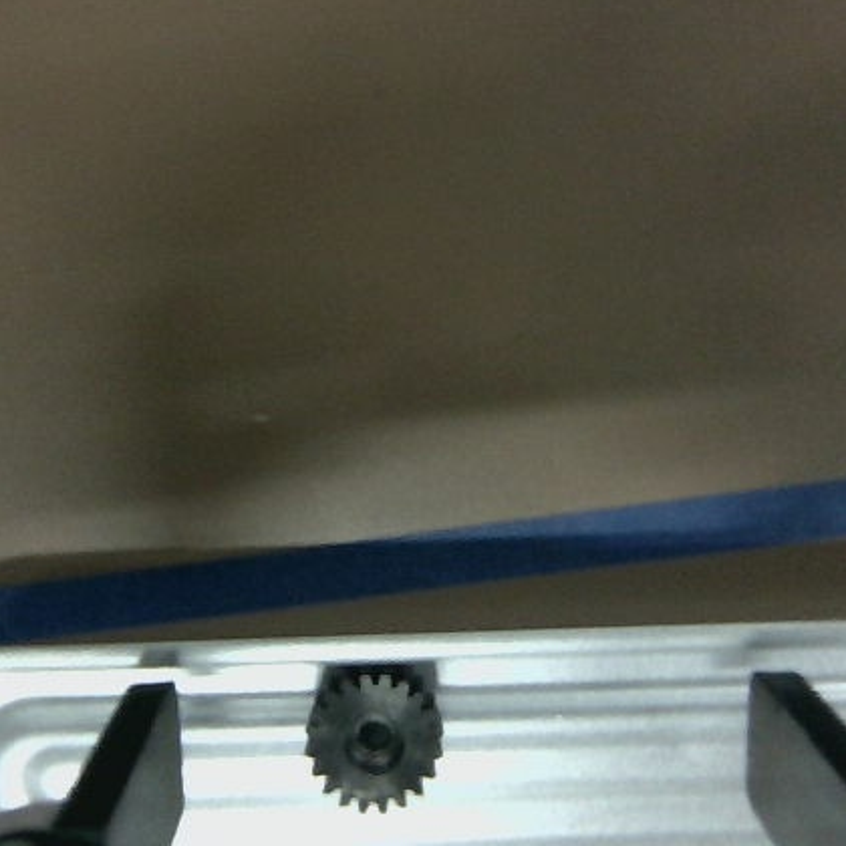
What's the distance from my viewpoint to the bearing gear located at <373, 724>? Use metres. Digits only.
0.149
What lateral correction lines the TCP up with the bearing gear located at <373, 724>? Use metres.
0.014 left
